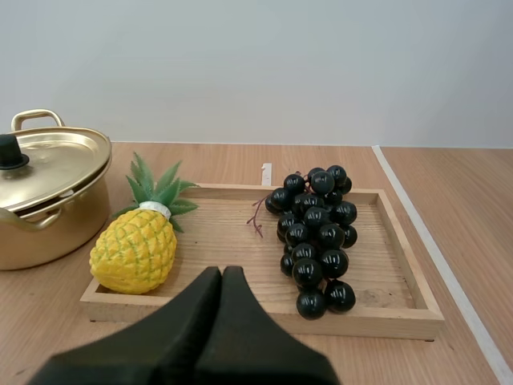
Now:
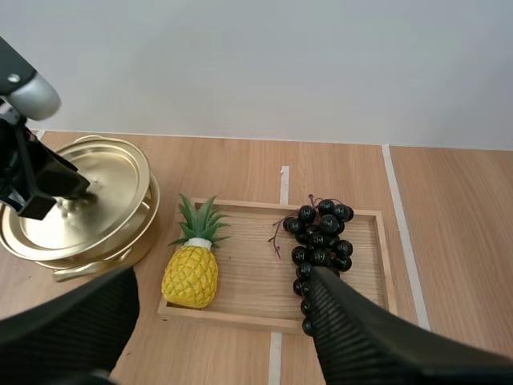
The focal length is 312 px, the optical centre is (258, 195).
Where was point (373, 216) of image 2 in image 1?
[376, 195]
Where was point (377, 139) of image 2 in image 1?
[366, 139]
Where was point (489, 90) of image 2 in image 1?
[475, 72]
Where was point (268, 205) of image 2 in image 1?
[248, 187]
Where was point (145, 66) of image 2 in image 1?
[115, 52]
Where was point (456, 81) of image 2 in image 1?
[441, 62]
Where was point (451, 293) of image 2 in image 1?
[494, 277]
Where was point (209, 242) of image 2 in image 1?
[167, 210]
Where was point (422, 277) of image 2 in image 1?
[450, 260]
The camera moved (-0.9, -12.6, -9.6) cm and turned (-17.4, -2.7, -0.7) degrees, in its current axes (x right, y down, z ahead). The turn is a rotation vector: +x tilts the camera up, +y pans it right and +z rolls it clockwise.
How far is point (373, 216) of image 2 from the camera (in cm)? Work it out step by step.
Match in image 1: (376, 195)
Lens distortion: small
Without the rotation = (376, 195) rotated by (17.4, 2.7, 0.7) degrees = (400, 98)
Parallax in y = 98 - 216 = -118 px
Pixels from centre = 98 - 195 = -97 px
Depth = (focal length * move down - pixels from centre * move ahead) / parallax = (312 * (-12.6) - (-97) * (-9.6)) / (-118) = (-3931.2 - 931.2) / (-118) = -4862.4 / (-118) = 41.2 cm
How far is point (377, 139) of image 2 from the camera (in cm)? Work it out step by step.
Match in image 1: (366, 139)
Lens distortion: small
Without the rotation = (366, 139) rotated by (17.4, 2.7, 0.7) degrees = (397, 31)
Parallax in y = 31 - 139 = -108 px
Pixels from centre = 31 - 195 = -164 px
Depth = (focal length * move down - pixels from centre * move ahead) / parallax = (312 * (-12.6) - (-164) * (-9.6)) / (-108) = (-3931.2 - 1574.4) / (-108) = -5505.6 / (-108) = 51.0 cm
